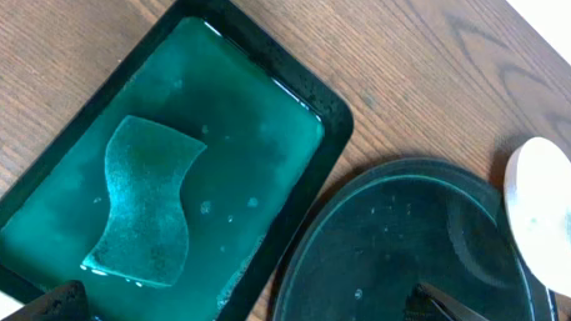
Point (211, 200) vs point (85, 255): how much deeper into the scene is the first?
About 5.2 centimeters
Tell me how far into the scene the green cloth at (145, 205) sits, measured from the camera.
About 31.0 centimeters
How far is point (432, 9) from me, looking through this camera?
About 50.1 centimeters
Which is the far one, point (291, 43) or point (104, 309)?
Point (291, 43)
